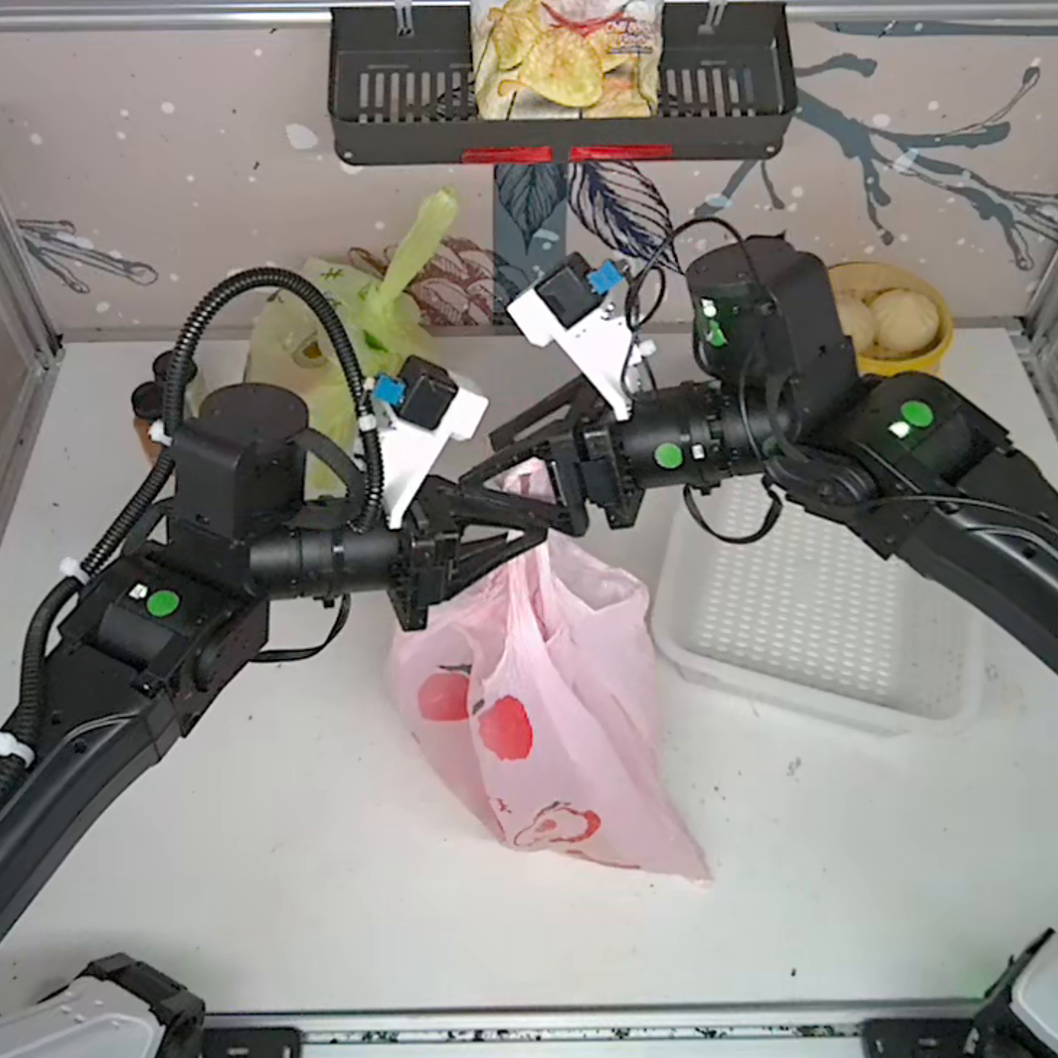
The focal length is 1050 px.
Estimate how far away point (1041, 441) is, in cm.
115.1
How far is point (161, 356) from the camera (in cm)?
108.4
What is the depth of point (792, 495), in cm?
53.9
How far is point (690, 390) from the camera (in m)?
0.59
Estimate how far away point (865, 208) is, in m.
1.19
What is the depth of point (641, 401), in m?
0.60
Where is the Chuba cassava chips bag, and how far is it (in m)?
(565, 7), 0.866 m
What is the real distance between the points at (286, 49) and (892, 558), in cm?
77.2
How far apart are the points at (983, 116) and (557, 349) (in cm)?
75.8
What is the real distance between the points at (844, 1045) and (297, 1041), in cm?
40.2
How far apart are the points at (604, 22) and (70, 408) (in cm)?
72.7
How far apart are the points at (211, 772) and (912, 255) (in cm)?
93.7
